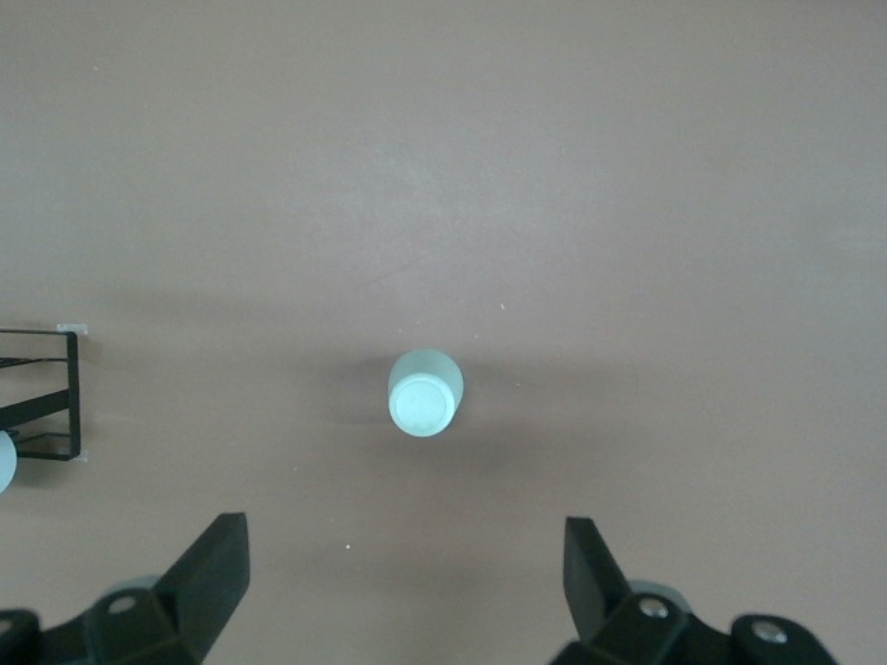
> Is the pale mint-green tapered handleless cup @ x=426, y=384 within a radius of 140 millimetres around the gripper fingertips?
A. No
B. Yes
A
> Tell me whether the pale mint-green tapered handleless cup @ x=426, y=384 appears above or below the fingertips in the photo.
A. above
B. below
A
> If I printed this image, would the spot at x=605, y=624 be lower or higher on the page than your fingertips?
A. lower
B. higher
A
